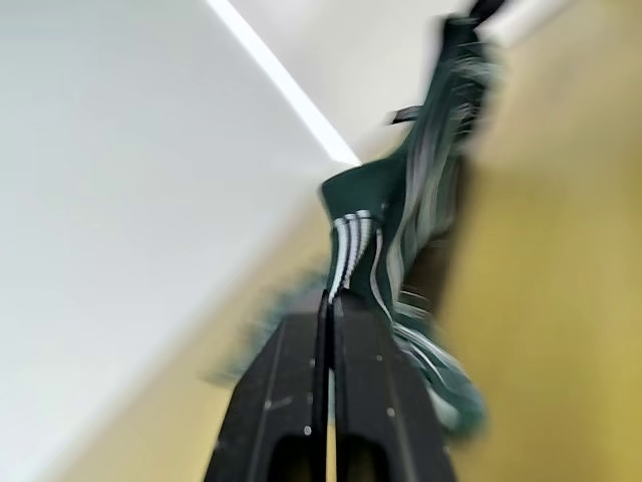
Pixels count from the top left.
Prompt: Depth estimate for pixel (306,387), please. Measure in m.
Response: It's roughly 0.06m from the lens.

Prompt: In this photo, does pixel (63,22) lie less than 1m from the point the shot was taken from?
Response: Yes

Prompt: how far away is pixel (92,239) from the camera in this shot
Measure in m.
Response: That's 0.59m.

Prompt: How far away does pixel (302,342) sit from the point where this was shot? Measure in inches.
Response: Approximately 3in.

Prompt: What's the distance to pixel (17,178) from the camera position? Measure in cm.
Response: It's about 54cm away.

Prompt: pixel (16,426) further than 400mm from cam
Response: Yes

